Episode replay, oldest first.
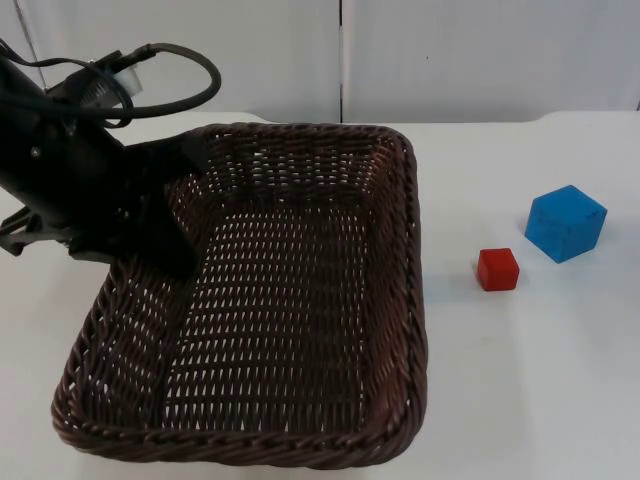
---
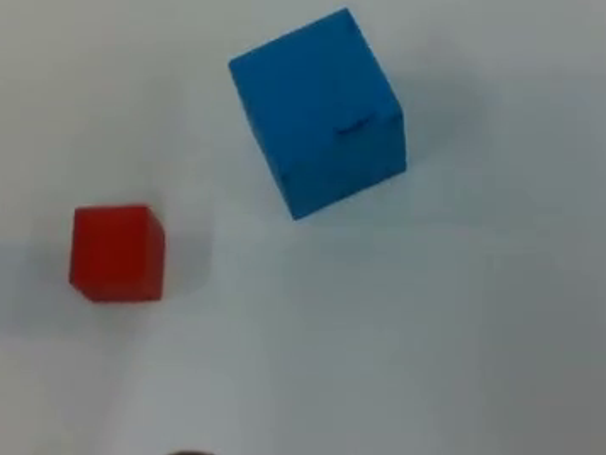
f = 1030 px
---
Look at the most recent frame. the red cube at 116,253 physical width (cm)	3.7
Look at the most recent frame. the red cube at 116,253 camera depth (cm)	38.5
